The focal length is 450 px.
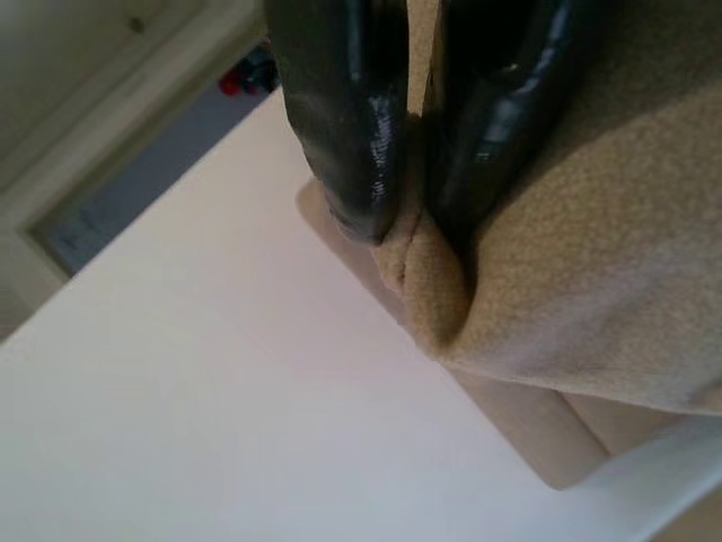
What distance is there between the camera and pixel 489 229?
7.3 cm

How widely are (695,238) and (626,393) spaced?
4.4 centimetres

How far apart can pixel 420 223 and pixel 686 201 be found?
0.038 metres

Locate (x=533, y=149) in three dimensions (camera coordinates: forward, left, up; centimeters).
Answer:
(6.1, -2.3, 1.8)

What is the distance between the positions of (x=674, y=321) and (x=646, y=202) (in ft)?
0.070

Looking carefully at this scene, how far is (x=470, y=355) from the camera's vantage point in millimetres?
78

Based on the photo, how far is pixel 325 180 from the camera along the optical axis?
8.2 cm

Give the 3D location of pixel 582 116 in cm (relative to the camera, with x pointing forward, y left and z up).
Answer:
(6.3, -3.1, 2.3)

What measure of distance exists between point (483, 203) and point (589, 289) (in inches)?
0.76

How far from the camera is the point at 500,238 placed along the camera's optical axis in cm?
7.1

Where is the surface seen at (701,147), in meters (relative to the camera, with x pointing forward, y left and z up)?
(0.058, -0.043, 0.017)

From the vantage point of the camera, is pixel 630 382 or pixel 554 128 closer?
pixel 554 128

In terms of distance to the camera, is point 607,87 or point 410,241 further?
point 410,241

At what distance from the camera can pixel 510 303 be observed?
68 mm

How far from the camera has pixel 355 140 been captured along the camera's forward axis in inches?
2.51

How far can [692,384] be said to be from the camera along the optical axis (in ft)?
0.270

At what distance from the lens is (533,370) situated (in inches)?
3.46

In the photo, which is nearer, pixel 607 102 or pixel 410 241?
pixel 607 102

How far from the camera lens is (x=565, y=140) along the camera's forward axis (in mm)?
64
